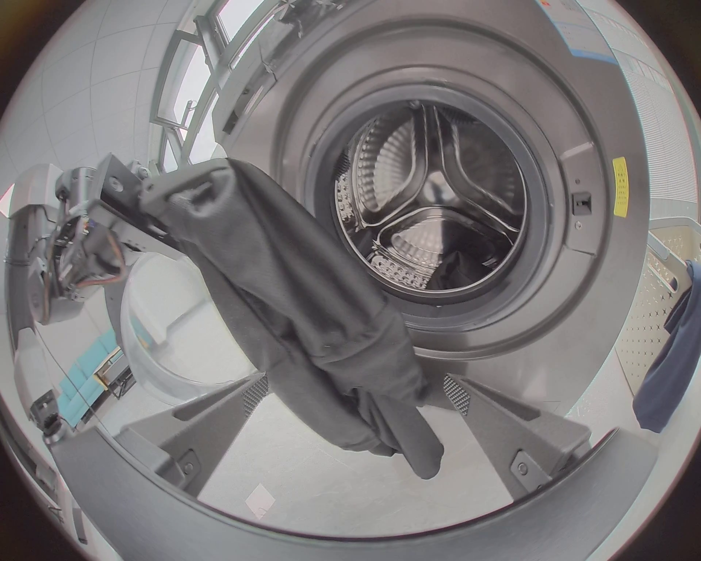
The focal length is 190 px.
Looking through the camera, the spot at (382, 245) is about 23 inches away.
The distance between the lens and the spot at (204, 245) is 4 inches.
The estimated depth of the spot at (324, 380) from the camera is 6 inches.
Of the pair the spot at (306, 257) and the spot at (483, 199), the one farther out is the spot at (483, 199).
The z-distance from the camera to the spot at (501, 389) is 10 inches.
